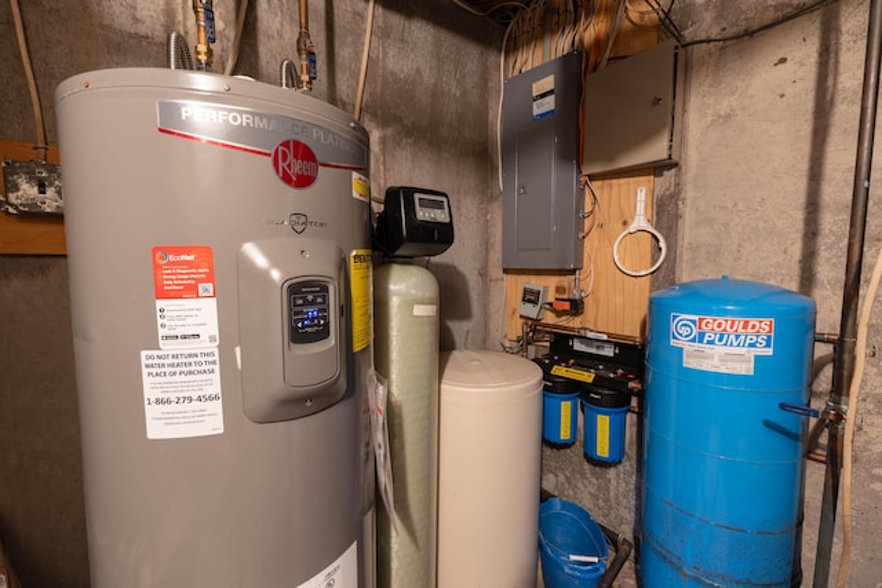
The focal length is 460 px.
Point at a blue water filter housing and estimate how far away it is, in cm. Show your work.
Pixel: (605, 424)
Edge pixels: (602, 389), (605, 464)
Size in the image = √((605 − 602)² + (464 − 389)²) = 75 px
Actual size ≈ 27.3 cm
Distance = focal length × actual size / size in the image = 460 × 27.3 / 75 = 167.4 cm
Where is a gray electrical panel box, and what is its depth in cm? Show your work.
Pixel: (543, 168)
Edge pixels: (540, 267), (546, 64)
Size in the image = √((546 − 540)² + (267 − 64)²) = 203 px
Actual size ≈ 80.9 cm
Distance = focal length × actual size / size in the image = 460 × 80.9 / 203 = 183.3 cm
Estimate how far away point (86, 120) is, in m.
0.77
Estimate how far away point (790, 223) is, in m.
1.38
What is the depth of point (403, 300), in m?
1.19
